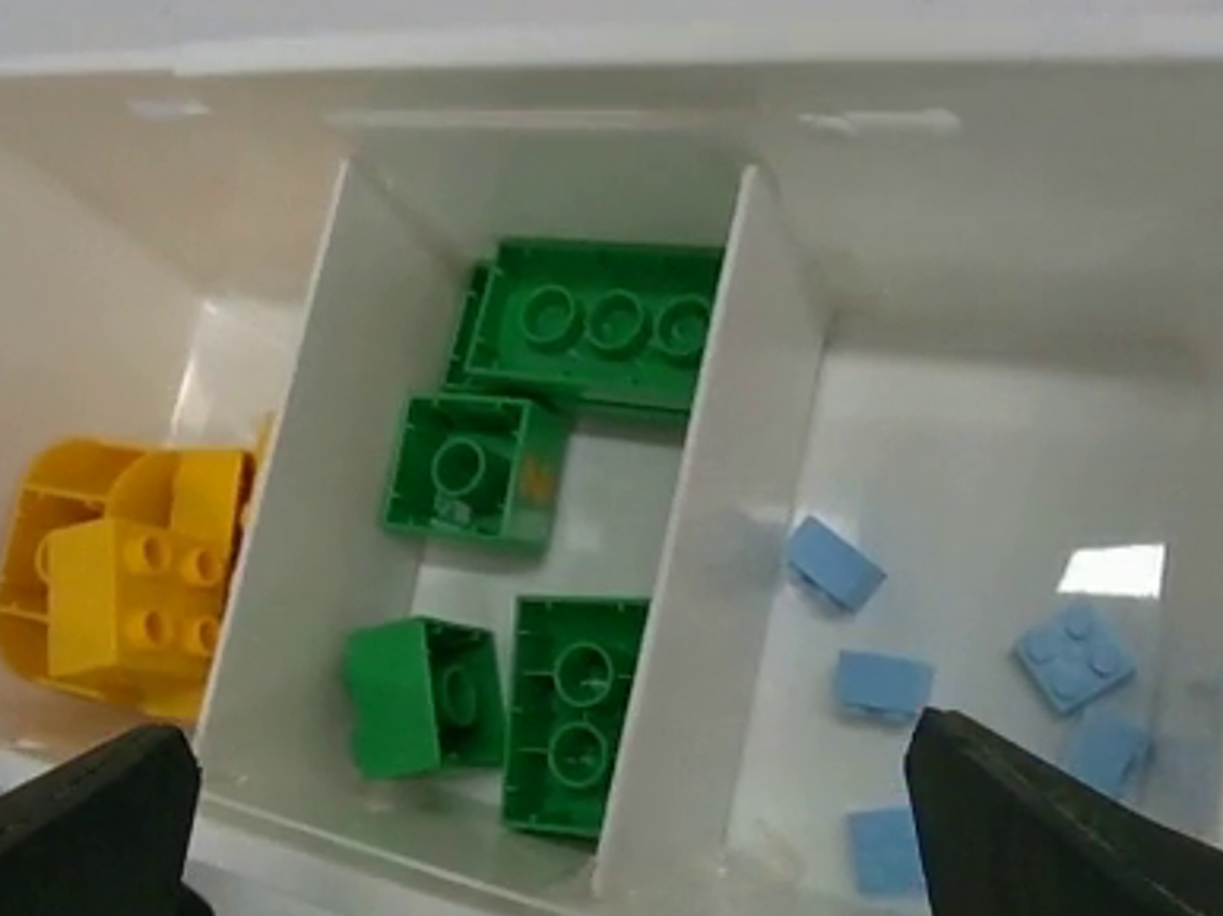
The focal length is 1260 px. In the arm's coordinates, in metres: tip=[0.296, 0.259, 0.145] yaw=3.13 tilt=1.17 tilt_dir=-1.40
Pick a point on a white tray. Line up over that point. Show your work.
White tray: pixel (587, 55)
Where the gripper would land: (803, 812)
Gap right in the image: about -0.002 m
Gap up in the image: about 0.112 m
Image right, in the arm's axes = (cos(yaw), sin(yaw)) = (cos(3.13), sin(3.13)) = (-1.000, 0.012)
Image up, in the arm's axes = (-sin(yaw), cos(yaw)) = (-0.012, -1.000)
Move = gap right * image right + gap up * image up = -0.002 * (-1.000, 0.012) + 0.112 * (-0.012, -1.000) = (0.001, -0.112) m
New position = tip + move = (0.296, 0.259) + (0.001, -0.112) = (0.297, 0.147) m
Length of the move = sqrt(0.001^2 + (-0.112)^2) = 0.112 m
Already lined up (within 0.02 m)? 0.112 >= 0.02, so no
